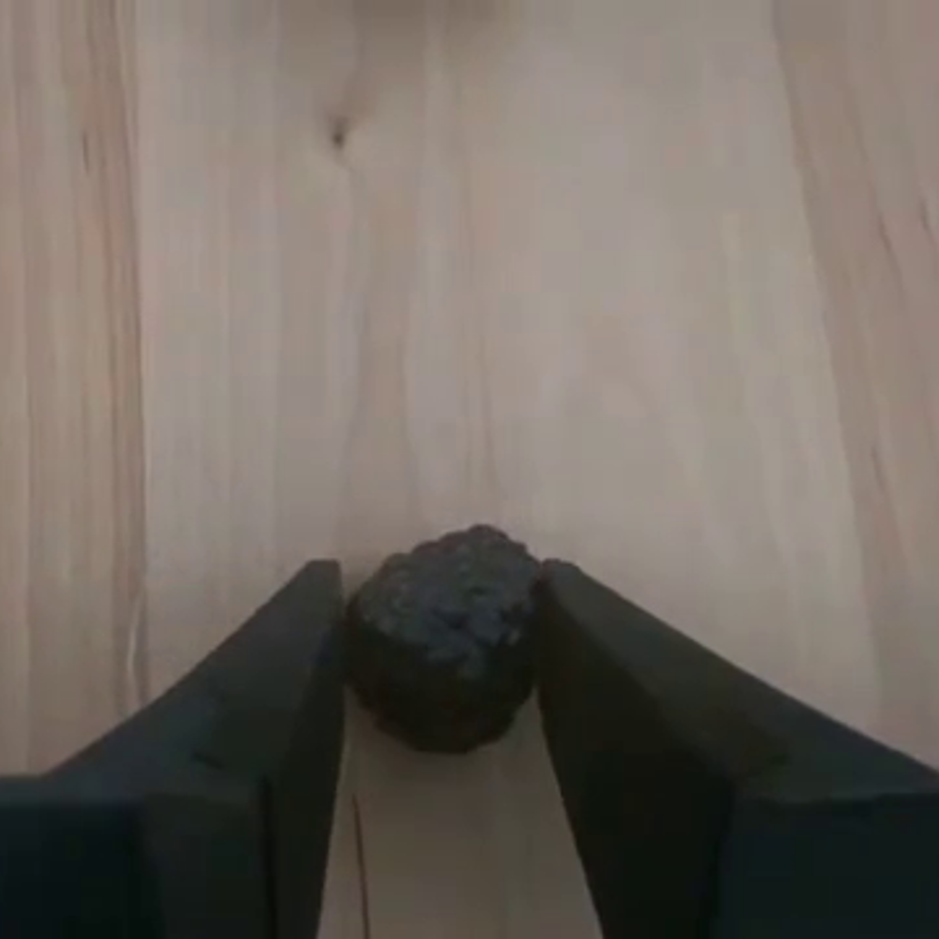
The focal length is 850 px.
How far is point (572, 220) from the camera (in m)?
0.111
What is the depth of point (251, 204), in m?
0.113
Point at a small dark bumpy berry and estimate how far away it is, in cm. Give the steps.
Pixel: (436, 640)
Edges: (443, 538), (443, 752)
Size in the image = 752 - 538 = 214 px
True size ≈ 2.3 cm
Depth = focal length × true size / size in the image = 850 × 2.3 / 214 = 9.1 cm
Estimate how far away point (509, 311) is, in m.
0.109
